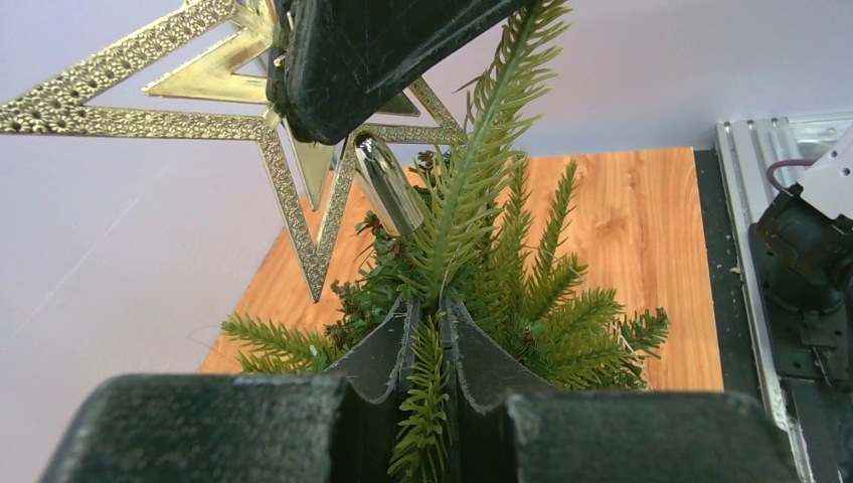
**How long is a straight line from the fingertips to the star seen at (x=48, y=111)?**
11.0 cm

